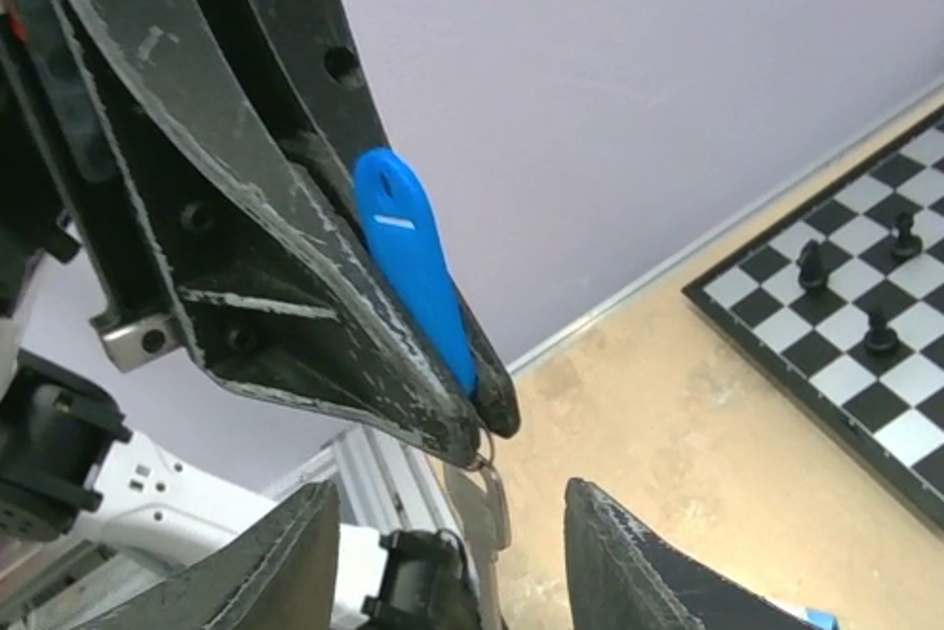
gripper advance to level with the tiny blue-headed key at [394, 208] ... 4 centimeters
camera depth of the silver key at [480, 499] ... 16 centimeters
